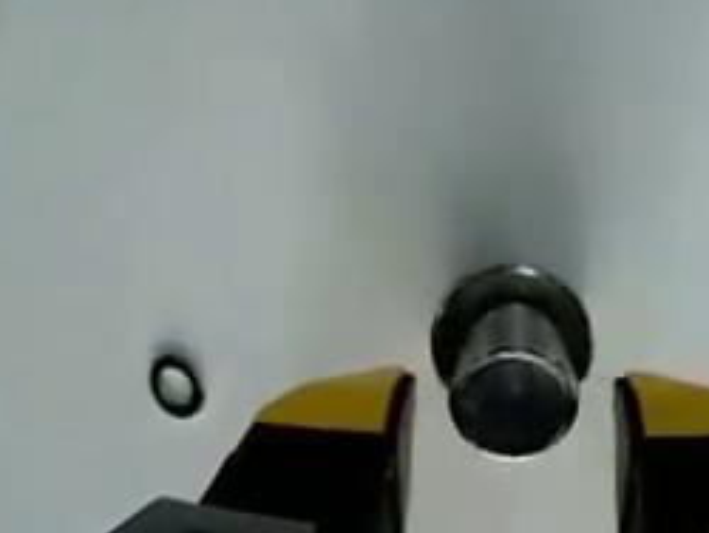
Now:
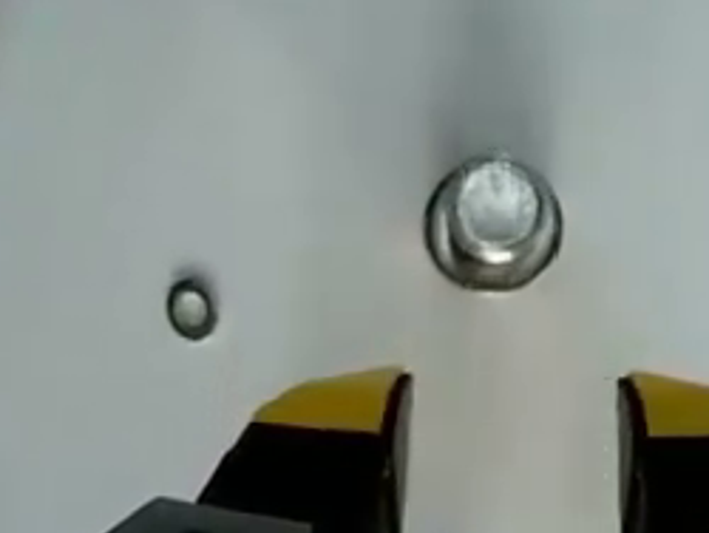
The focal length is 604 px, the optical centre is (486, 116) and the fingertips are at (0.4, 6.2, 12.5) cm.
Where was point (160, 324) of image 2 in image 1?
[142, 393]
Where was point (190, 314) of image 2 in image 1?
[175, 391]
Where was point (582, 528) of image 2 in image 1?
out of view
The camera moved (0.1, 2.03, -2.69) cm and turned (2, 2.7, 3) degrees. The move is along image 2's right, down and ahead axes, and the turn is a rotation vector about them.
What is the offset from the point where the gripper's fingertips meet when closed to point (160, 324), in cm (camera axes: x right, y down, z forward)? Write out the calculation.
Same point in image 1: (142, 393)
Lens distortion: too large to triangulate
Depth ~ 16.2 cm
Right of the camera ~ -10.3 cm
Down from the camera ~ 6.6 cm
From the fingertips = (right, down, depth) - fingertips = (-10.3, 6.6, 16.2) - (0.4, 6.2, 12.5) = (-10.7, 0.4, 3.7) cm
Would the fingertips close on that exact spot? no
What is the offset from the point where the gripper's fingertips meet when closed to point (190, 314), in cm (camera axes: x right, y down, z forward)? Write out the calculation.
Same point in image 1: (175, 391)
Lens distortion: too large to triangulate
Depth ~ 16.3 cm
Right of the camera ~ -9.1 cm
Down from the camera ~ 6.1 cm
From the fingertips = (right, down, depth) - fingertips = (-9.1, 6.1, 16.3) - (0.4, 6.2, 12.5) = (-9.5, -0.1, 3.8) cm
Would the fingertips close on that exact spot? no
